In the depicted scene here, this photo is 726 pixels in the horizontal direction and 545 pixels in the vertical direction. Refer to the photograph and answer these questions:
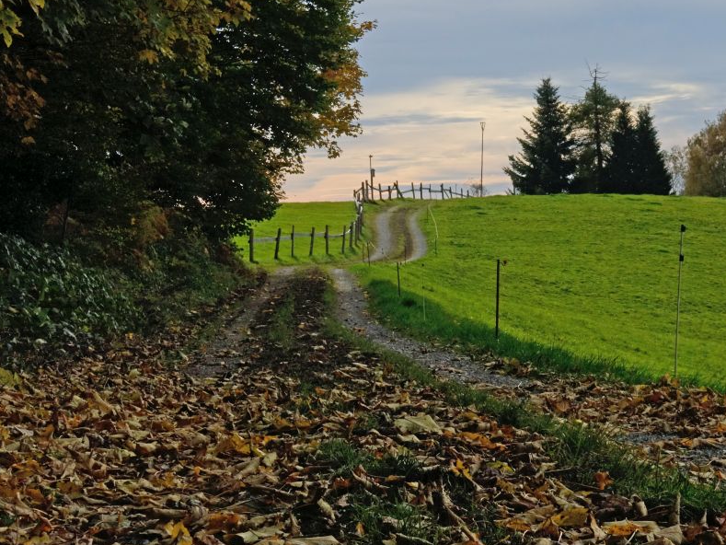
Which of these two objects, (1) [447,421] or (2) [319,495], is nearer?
(2) [319,495]

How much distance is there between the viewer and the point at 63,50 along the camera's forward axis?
1474 cm

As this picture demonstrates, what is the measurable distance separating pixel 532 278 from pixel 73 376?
29375mm

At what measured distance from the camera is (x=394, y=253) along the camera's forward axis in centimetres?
4736

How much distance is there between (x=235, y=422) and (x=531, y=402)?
4.00 metres

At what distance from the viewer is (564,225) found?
5576 cm

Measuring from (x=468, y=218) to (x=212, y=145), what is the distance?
122ft

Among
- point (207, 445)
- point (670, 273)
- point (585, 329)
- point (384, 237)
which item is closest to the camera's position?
point (207, 445)

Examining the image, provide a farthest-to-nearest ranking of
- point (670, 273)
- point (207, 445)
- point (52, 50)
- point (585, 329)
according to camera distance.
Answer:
1. point (670, 273)
2. point (585, 329)
3. point (52, 50)
4. point (207, 445)

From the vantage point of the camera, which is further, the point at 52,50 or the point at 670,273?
the point at 670,273

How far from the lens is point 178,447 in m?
8.07

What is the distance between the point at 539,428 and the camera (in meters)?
8.40

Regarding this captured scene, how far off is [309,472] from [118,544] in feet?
5.99

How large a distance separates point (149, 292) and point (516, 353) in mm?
10858

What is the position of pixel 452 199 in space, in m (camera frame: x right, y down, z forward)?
(8.53, -6.99, 74.83)

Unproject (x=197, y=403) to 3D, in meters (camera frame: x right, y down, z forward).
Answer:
(-2.23, 1.76, 10.76)

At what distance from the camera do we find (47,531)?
5.68 metres

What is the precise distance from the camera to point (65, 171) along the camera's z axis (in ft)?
60.2

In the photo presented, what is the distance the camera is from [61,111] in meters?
16.3

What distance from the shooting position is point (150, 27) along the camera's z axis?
1375 centimetres

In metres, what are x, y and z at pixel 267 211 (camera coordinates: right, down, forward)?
(-3.70, -2.38, 30.58)

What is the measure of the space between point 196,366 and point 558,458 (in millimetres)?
8908

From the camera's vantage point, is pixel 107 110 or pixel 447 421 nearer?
pixel 447 421
